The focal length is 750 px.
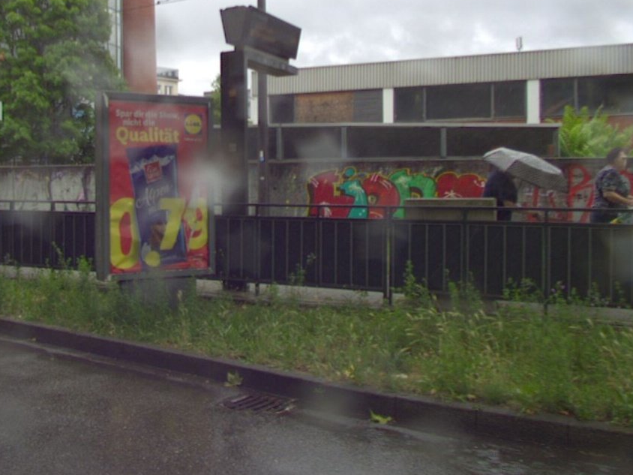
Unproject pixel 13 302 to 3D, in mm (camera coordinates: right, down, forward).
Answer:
(-3268, 713, 7728)

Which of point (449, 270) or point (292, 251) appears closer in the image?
point (449, 270)

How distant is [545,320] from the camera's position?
677 cm

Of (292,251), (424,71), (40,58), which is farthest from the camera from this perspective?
(40,58)

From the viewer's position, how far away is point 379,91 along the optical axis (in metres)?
24.1

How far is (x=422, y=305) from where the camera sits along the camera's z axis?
761 cm

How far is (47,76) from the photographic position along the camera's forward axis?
2964cm

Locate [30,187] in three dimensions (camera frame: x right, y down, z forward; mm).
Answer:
(-8221, -1351, 20522)

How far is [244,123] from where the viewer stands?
832 cm

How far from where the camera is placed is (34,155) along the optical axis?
103 feet

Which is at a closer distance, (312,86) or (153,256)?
(153,256)

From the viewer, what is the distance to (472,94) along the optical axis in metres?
23.5

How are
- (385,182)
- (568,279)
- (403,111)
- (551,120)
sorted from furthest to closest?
(403,111) → (551,120) → (385,182) → (568,279)

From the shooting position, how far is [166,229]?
25.0 feet

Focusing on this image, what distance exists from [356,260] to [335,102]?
17055mm

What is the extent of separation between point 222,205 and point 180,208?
705 mm

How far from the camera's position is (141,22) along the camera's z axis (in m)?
7.21

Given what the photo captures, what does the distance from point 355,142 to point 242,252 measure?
1000 cm

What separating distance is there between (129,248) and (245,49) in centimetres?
270

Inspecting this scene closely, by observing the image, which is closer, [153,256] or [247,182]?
[153,256]

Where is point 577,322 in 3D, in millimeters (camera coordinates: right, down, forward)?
(2213, 703, 7218)

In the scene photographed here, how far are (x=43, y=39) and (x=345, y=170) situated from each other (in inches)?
745

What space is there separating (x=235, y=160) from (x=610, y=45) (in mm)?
17193
